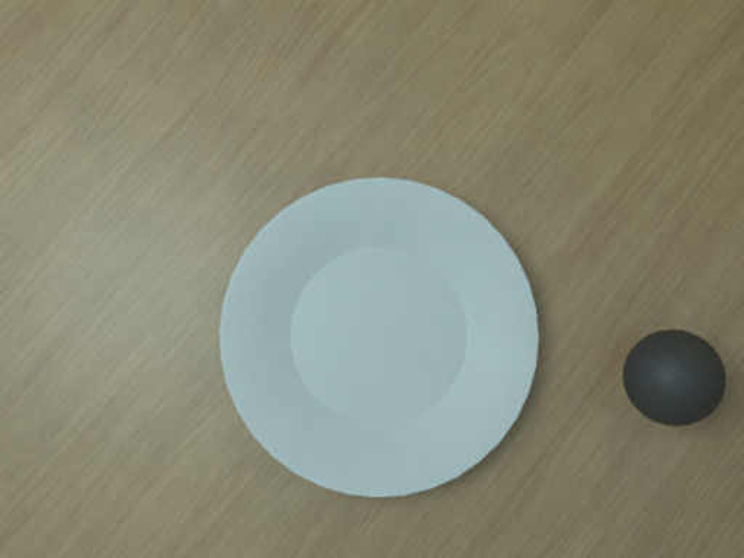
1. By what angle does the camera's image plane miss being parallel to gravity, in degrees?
84
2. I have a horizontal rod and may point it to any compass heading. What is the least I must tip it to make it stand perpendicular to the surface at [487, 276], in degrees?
68
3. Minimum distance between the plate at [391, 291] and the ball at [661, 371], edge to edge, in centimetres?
6.0
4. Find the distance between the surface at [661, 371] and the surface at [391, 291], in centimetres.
19.3
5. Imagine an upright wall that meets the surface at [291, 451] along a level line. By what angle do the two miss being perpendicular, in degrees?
22
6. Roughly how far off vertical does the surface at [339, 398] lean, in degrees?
90
